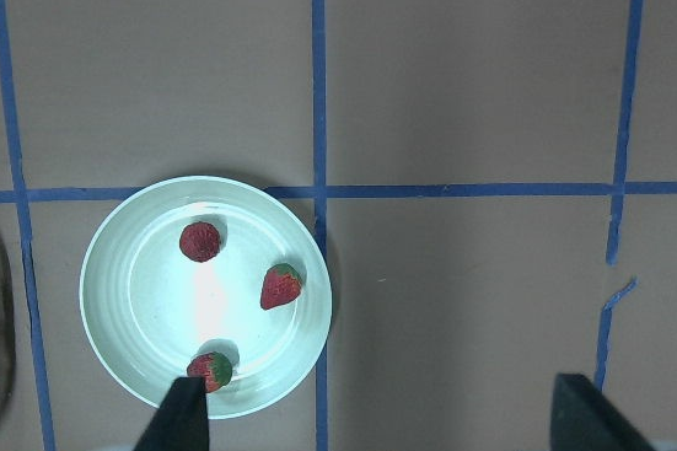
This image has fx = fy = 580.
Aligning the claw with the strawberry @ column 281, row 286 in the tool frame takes 6.2 cm left and 5.1 cm down.
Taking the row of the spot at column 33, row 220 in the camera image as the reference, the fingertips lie below it.
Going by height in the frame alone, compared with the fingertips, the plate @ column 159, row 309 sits higher.
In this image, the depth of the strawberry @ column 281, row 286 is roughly 45.7 cm.
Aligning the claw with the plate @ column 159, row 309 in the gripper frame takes 16.9 cm left and 7.7 cm down.
